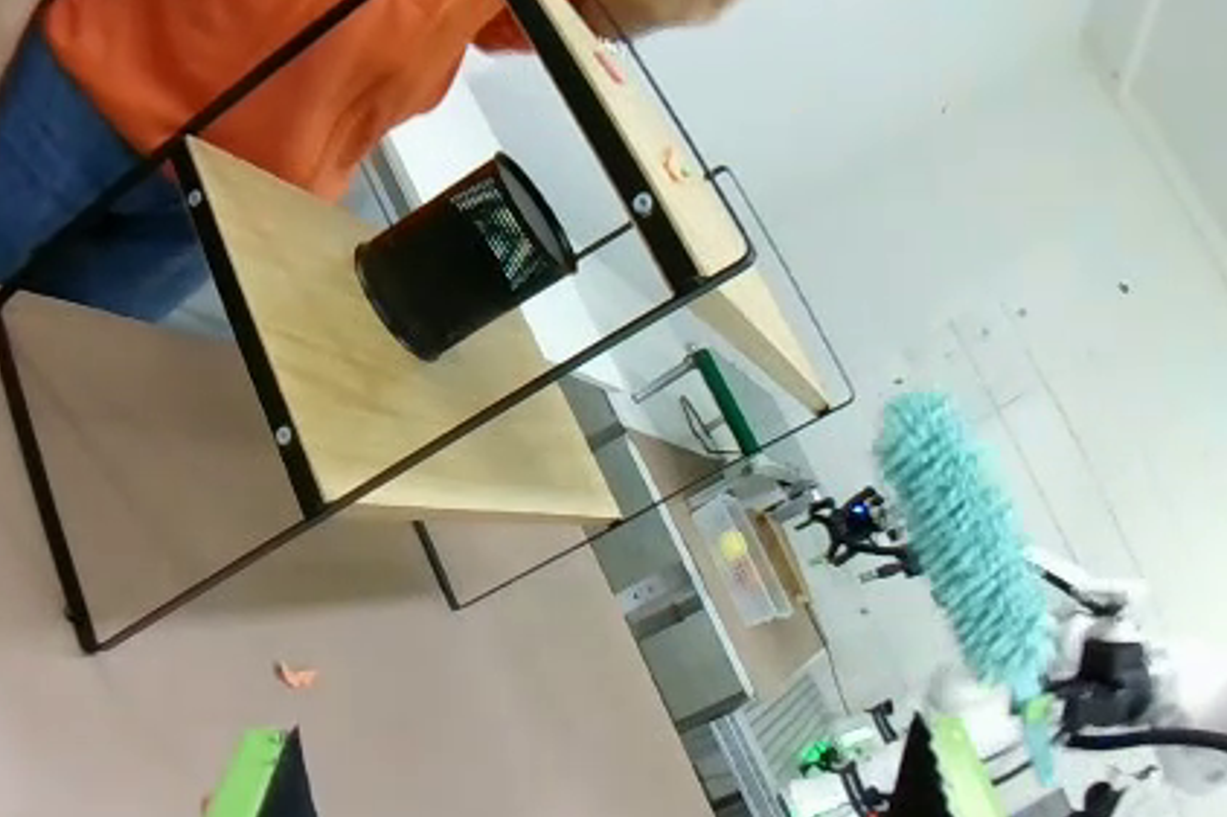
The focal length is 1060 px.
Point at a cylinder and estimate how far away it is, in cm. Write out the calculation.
Location: (481, 248)
Edges: (379, 316), (546, 206)
Span in pixels = sqrt((546 - 379)^2 + (316 - 206)^2) = 200 px
Real span: about 11.2 cm
Depth = focal length * real span / span in pixels = 1060 * 11.2 / 200 = 59.4 cm
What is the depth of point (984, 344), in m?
2.739
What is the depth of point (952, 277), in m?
2.820
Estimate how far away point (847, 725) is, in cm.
247.0
